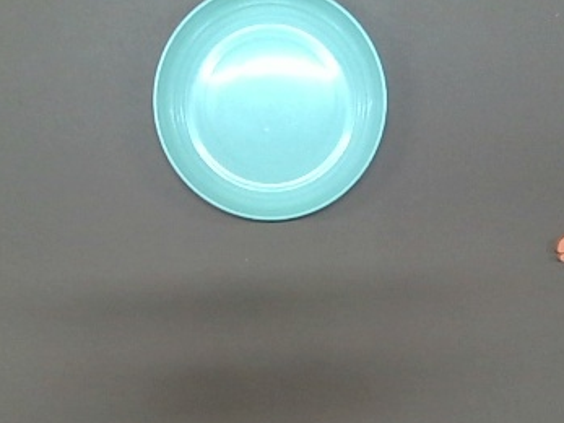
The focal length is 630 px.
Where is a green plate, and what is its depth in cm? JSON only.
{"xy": [268, 98], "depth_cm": 54.7}
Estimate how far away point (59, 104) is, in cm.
55.0
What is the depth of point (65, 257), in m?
0.574
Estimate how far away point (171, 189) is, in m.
0.565
